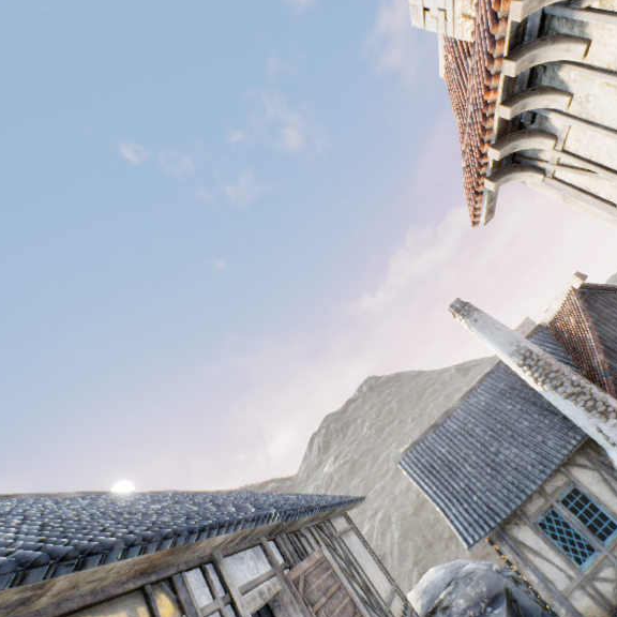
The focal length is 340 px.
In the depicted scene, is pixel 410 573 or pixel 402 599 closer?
pixel 402 599

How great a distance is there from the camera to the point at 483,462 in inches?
411

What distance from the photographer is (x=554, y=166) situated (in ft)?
13.7

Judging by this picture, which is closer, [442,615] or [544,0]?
[544,0]

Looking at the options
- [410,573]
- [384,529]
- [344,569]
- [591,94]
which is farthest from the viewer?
[384,529]

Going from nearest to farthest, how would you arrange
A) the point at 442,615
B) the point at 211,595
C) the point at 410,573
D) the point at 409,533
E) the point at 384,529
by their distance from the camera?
the point at 211,595, the point at 442,615, the point at 410,573, the point at 409,533, the point at 384,529

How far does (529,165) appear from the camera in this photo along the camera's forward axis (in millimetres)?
4473

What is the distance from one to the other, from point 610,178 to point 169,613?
6289 mm

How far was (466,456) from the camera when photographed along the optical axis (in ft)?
35.9

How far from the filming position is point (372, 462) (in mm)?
75568

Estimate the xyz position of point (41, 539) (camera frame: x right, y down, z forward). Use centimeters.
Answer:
(-186, 161, 239)

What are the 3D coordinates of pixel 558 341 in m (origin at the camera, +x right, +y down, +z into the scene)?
(8.88, 1.18, 11.94)

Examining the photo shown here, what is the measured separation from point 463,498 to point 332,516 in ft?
13.1

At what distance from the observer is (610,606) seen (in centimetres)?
790

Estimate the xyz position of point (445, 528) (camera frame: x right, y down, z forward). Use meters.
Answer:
(15.28, 24.58, 37.34)

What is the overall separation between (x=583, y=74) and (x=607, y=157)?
3.12 feet

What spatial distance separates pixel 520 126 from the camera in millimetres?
4158

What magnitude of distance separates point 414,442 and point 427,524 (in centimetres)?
3575

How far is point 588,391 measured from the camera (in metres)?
8.93

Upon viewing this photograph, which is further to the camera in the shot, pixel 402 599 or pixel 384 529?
pixel 384 529

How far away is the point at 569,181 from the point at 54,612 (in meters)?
6.47

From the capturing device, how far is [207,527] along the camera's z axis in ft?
11.1

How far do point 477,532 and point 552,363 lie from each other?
5092mm
